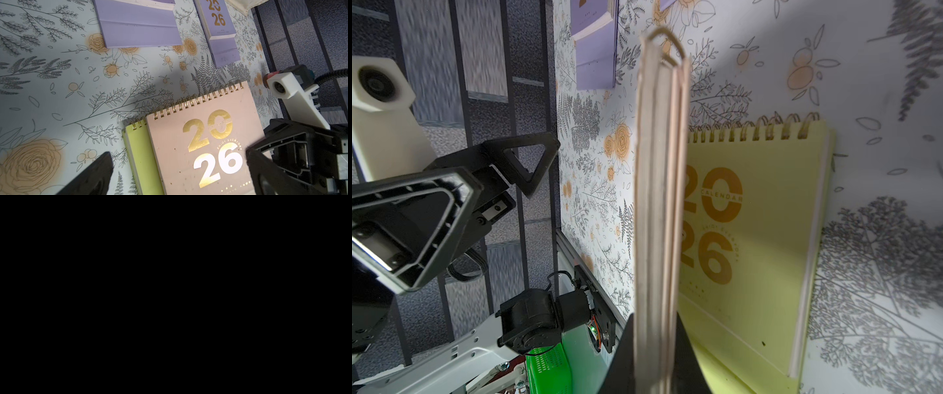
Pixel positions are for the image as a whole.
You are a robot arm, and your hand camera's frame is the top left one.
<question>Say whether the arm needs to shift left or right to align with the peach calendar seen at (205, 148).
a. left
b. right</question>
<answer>b</answer>
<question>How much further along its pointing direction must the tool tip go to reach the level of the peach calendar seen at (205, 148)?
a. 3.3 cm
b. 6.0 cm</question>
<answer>b</answer>
